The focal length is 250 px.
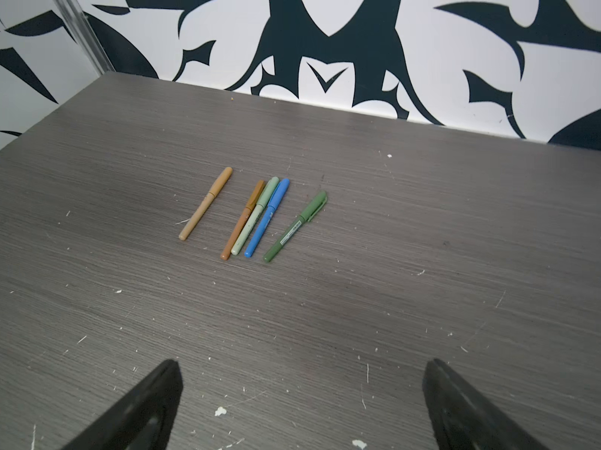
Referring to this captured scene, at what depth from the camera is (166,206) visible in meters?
0.401

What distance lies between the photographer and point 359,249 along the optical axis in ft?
1.139

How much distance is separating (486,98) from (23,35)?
93.9 cm

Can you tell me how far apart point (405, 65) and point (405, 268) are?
367 mm

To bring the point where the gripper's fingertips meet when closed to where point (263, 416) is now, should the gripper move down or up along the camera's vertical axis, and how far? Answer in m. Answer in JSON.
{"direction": "down", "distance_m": 0.126}

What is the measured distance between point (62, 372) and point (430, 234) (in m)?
0.473

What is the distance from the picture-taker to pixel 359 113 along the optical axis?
0.526 m

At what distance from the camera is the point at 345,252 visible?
1.135 feet

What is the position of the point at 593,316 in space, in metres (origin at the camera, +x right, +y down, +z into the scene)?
(0.343, 0.100, 0.290)

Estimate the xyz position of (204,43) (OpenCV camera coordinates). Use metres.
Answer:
(-0.211, -0.375, 0.563)

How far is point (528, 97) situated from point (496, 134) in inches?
2.82

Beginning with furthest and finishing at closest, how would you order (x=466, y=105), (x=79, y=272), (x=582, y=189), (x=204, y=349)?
(x=466, y=105), (x=582, y=189), (x=79, y=272), (x=204, y=349)

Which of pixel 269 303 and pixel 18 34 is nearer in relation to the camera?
pixel 269 303

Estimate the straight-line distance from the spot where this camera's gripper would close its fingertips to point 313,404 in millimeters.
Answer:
197

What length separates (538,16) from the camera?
1.227 ft

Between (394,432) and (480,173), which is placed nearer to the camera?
(394,432)

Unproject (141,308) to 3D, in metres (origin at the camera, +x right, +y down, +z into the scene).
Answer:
(-0.196, 0.096, 0.313)

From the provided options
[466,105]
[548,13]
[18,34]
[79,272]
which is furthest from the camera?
[18,34]

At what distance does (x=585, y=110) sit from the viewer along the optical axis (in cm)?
43.3

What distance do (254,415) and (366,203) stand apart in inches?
11.56

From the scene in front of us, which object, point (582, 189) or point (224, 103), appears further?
point (224, 103)

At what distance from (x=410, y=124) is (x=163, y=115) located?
510mm

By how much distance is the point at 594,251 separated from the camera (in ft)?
1.106

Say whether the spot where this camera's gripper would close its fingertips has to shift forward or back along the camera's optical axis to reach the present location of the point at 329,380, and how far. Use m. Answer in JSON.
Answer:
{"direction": "forward", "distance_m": 0.168}

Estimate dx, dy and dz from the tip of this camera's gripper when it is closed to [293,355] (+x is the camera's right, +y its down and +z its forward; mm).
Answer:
(-7, 84, 183)

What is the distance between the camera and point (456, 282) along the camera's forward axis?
1.039 feet

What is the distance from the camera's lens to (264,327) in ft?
0.965
